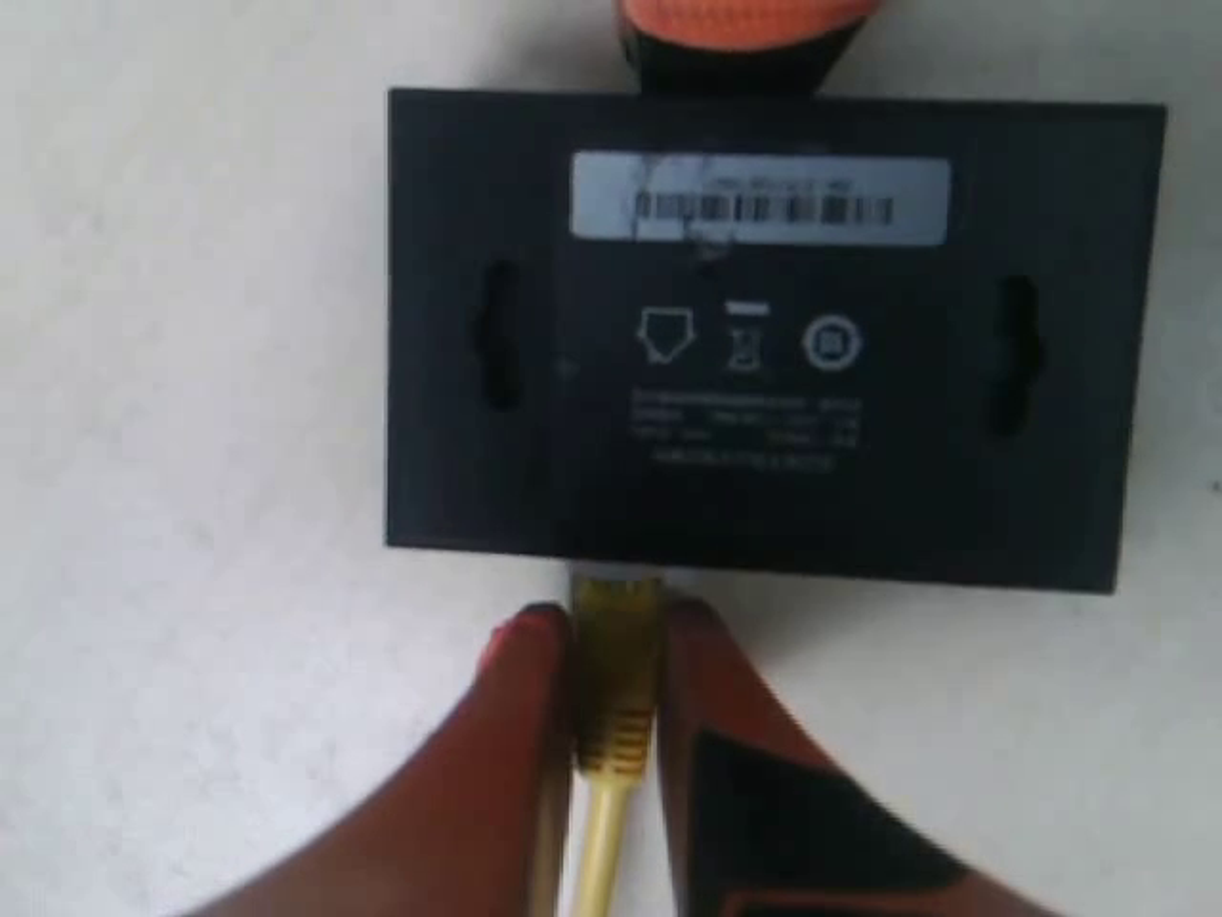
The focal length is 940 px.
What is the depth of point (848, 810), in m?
0.073
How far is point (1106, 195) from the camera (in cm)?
10.1
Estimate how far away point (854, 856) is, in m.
0.066
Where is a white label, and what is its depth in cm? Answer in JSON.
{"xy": [631, 195], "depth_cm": 10.5}
